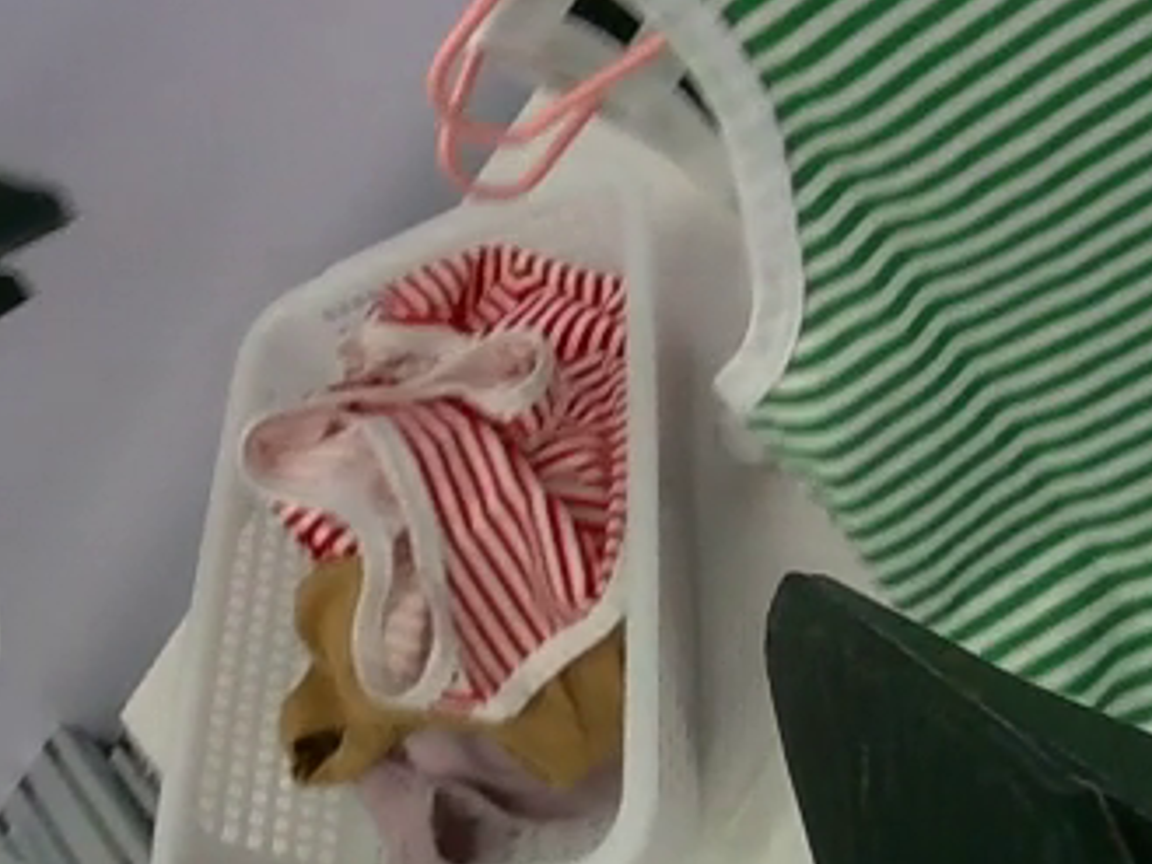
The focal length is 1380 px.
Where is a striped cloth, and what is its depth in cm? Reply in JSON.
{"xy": [467, 442], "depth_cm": 58.0}
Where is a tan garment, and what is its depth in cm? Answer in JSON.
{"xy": [334, 732], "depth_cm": 66.3}
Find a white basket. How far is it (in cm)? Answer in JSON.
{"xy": [264, 855], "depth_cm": 65.3}
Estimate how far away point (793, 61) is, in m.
0.311
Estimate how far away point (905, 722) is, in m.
0.114
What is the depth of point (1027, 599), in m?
0.396
